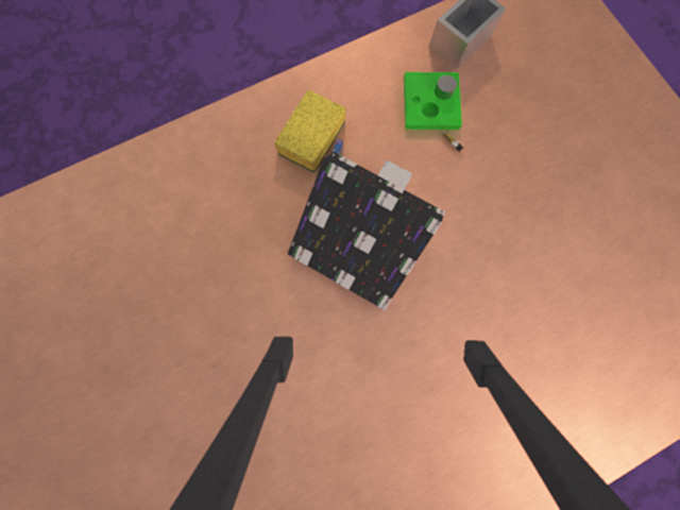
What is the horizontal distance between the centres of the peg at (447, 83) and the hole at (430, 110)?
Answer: 0.044 m
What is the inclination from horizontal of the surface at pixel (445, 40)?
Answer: 90 degrees
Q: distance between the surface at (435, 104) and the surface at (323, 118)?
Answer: 0.200 m
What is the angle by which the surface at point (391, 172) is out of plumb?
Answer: 90 degrees
